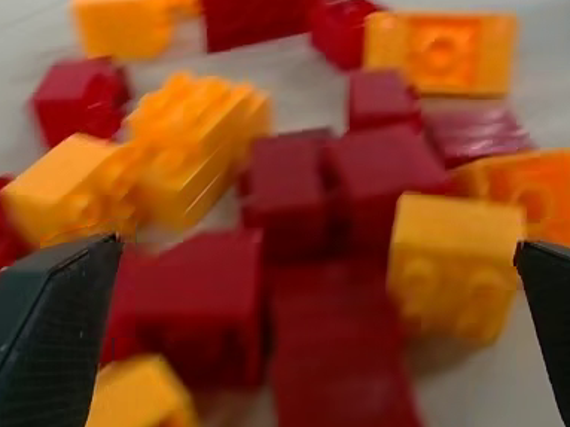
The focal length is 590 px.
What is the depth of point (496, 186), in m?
0.161
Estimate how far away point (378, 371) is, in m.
0.127
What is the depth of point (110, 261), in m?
0.102
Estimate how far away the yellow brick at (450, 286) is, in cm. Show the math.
Physical size ≈ 3.4 cm
Opposite edges: (444, 334), (463, 200)
Apparent size = √((463 − 444)² + (334 − 200)²) = 135 px
Depth = focal length × physical size ÷ apparent size = 590 × 3.4 ÷ 135 = 14.9 cm
